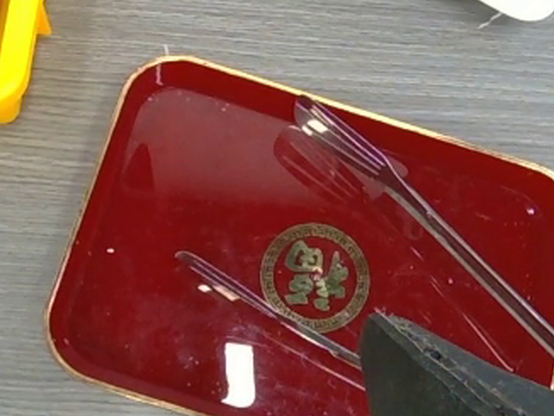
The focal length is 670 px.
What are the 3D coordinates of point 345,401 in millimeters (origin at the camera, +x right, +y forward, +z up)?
(33, 326, -94)

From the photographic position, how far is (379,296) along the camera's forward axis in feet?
1.120

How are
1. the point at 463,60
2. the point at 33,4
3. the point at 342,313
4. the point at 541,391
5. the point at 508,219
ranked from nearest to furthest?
the point at 541,391 < the point at 33,4 < the point at 342,313 < the point at 508,219 < the point at 463,60

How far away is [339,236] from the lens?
0.345 meters

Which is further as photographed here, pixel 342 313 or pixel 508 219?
pixel 508 219

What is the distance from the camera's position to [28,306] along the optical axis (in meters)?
0.311

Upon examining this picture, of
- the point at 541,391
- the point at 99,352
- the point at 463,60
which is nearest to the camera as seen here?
the point at 541,391

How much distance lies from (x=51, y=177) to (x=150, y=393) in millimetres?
119

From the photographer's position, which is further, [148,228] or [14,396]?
[148,228]

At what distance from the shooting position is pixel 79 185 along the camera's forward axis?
331 millimetres

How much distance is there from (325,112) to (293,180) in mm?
39

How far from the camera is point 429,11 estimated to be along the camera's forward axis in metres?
0.392

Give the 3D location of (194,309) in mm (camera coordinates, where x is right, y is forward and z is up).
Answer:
(-41, 324, -50)

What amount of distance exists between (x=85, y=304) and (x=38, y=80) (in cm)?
12.1

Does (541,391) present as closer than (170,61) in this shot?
Yes

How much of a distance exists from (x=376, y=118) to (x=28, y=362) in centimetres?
21.2

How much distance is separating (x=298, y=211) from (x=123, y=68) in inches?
4.70

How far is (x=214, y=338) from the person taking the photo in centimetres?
32.3

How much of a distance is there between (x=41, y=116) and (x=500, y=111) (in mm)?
246

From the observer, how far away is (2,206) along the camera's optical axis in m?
0.321

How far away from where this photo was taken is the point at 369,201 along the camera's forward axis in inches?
13.87

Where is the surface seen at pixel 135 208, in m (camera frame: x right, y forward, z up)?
(-0.072, 0.331, 0.000)

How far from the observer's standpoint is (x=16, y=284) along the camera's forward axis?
312 mm
